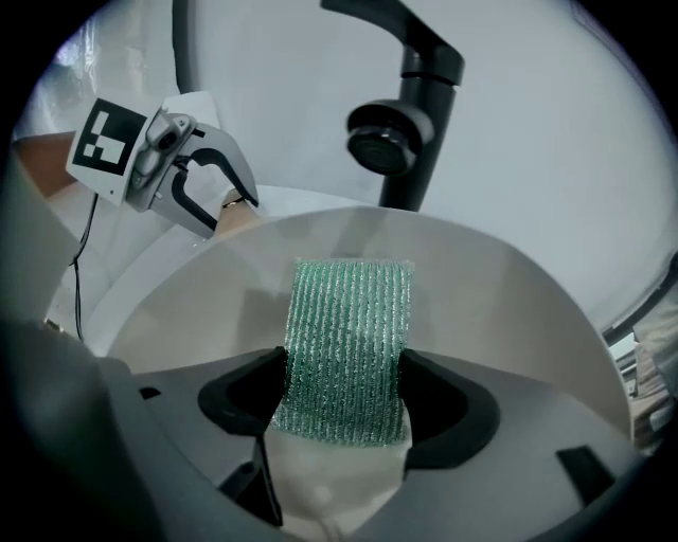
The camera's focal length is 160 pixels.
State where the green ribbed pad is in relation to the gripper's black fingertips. The green pad is held between the two black fingertips.
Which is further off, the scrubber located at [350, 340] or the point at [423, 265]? point at [423, 265]
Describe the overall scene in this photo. A gripper holds a green, ribbed, sparkly scrubbing pad over a white basin with a black faucet behind it. A second gripper with a black-and-white square marker is at the left, near the rim of the basin. The wall behind is pale, and the corners of the view are dark.
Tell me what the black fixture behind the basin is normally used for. It is a faucet, used for running water into the basin.
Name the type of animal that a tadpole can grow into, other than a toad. A frog.
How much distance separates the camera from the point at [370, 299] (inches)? 3.8
